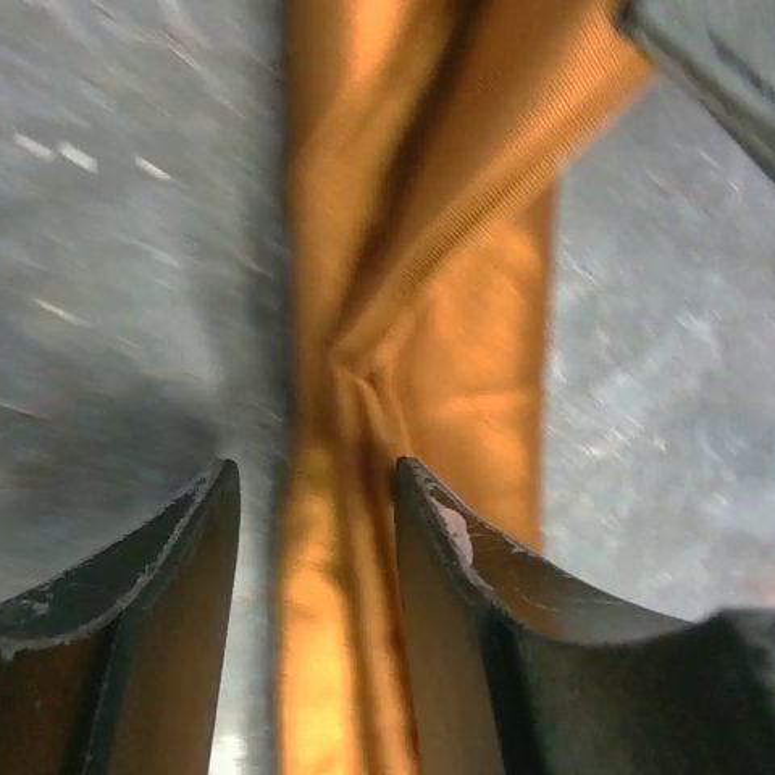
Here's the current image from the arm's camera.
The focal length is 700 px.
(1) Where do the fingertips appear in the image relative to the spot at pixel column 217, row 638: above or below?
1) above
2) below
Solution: 1) above
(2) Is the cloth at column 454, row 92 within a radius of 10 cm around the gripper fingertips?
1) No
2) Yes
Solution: 2) Yes
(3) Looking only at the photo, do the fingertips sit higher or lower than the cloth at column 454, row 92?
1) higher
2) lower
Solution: 2) lower
